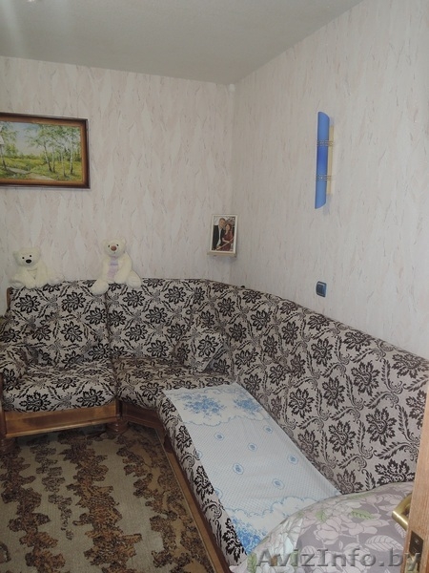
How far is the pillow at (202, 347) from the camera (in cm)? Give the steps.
Endpoints: (214, 328), (183, 366)
True size ≈ 32.5 cm
Size in the image = √((214 − 183)² + (366 − 328)²) = 49 px
Focal length ≈ 400 px
Distance from the camera = focal length × true size ÷ size in the image = 400 × 32.5 ÷ 49 = 265.3 cm
